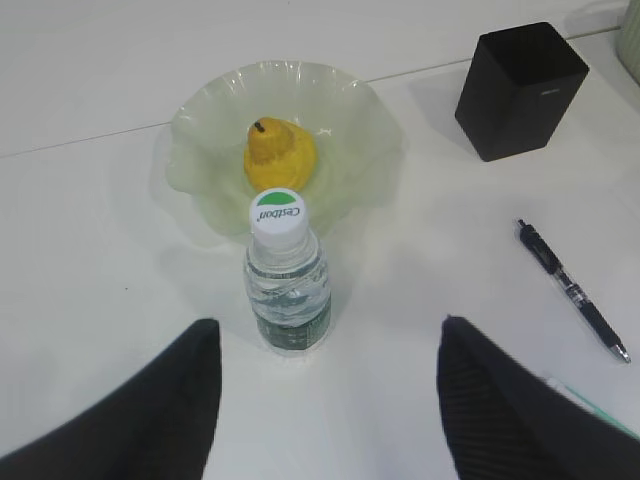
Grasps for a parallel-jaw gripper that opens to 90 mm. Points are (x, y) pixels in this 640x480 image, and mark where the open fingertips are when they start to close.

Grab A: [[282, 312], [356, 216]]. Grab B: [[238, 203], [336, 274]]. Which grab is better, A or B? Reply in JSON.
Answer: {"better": "B", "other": "slips"}

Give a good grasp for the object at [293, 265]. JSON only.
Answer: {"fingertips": [[235, 259], [333, 244]]}

